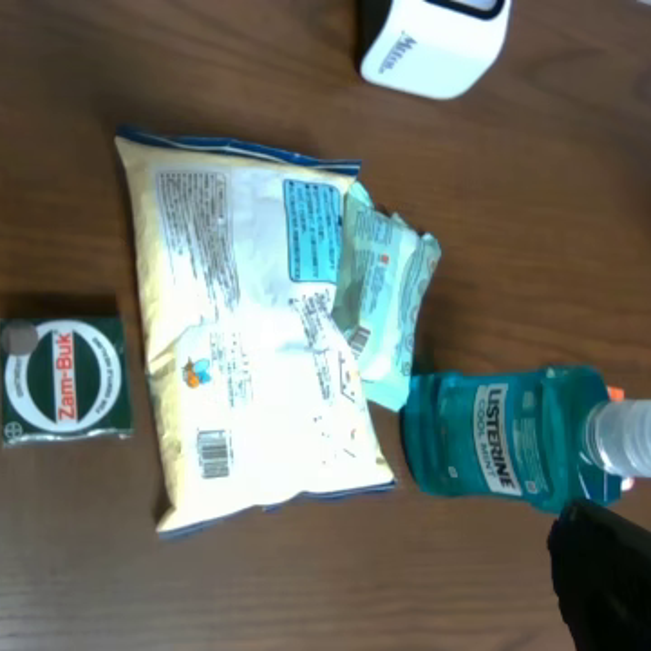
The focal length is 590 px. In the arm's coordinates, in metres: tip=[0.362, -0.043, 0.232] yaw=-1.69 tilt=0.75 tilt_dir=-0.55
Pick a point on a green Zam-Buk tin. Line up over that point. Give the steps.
Green Zam-Buk tin: pixel (60, 378)
Spot straight below the gripper: (100, 473)
Error right in the picture ≈ -0.025 m
Error up in the picture ≈ 0.047 m
Picture right, in the arm's axes = (cos(yaw), sin(yaw)) = (cos(-1.69), sin(-1.69)) = (-0.119, -0.993)
Picture up, in the arm's axes = (-sin(yaw), cos(yaw)) = (0.993, -0.119)
Move = error right × picture right + error up × picture up = -0.025 × (-0.119, -0.993) + 0.047 × (0.993, -0.119) = (0.050, 0.019) m
Goal = tip + move = (0.362, -0.043) + (0.050, 0.019) = (0.412, -0.024) m
Length of the move = √(0.050² + 0.019²) = 0.053 m
Lined up already (within 0.02 m)? 0.053 ≥ 0.02, so no
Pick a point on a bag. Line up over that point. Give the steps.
Bag: pixel (245, 344)
Spot straight below the gripper: (100, 473)
Error right in the picture ≈ 0.064 m
Error up in the picture ≈ 0.067 m
Picture right, in the arm's axes = (cos(yaw), sin(yaw)) = (cos(-1.69), sin(-1.69)) = (-0.119, -0.993)
Picture up, in the arm's axes = (-sin(yaw), cos(yaw)) = (0.993, -0.119)
Move = error right × picture right + error up × picture up = 0.064 × (-0.119, -0.993) + 0.067 × (0.993, -0.119) = (0.059, -0.072) m
Goal = tip + move = (0.362, -0.043) + (0.059, -0.072) = (0.421, -0.115) m
Length of the move = √(0.059² + (-0.072)²) = 0.093 m
Lined up already (within 0.02 m)? 0.093 ≥ 0.02, so no
